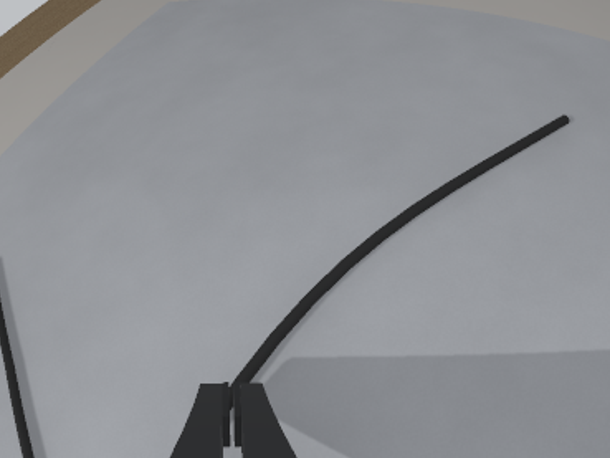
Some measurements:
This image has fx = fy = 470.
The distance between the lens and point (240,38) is 0.248 meters.
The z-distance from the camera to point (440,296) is 0.128 meters.
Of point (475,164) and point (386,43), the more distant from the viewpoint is point (386,43).
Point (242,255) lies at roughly 0.150 meters from the camera.
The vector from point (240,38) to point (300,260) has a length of 0.159 meters.
